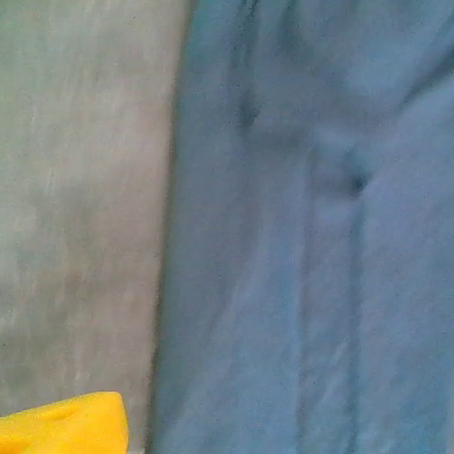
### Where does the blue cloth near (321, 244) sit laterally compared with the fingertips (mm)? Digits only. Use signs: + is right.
16

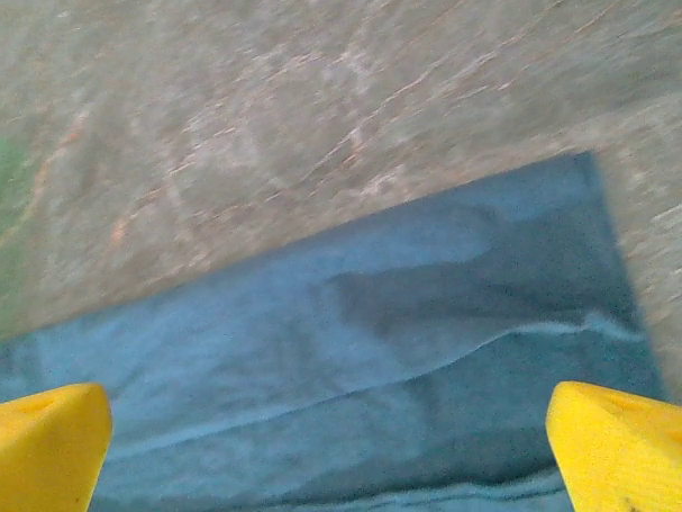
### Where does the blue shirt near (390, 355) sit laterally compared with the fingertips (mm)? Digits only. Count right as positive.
31

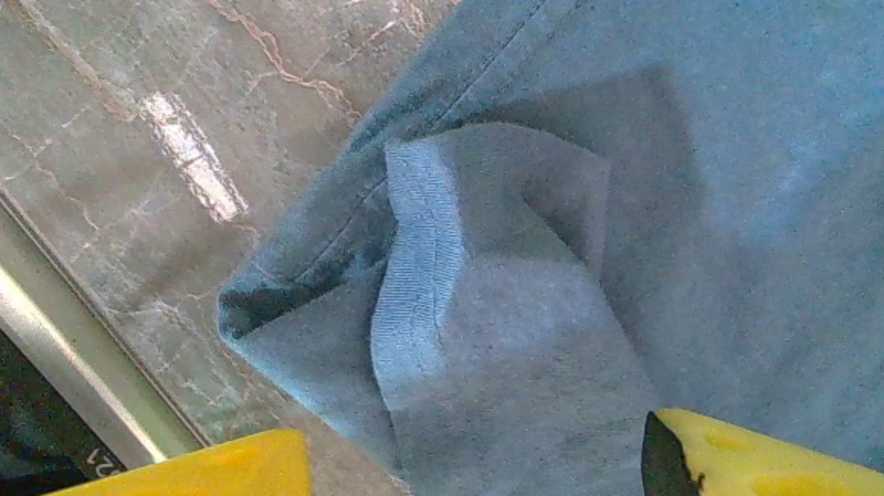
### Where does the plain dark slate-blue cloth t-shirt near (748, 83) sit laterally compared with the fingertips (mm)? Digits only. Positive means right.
68

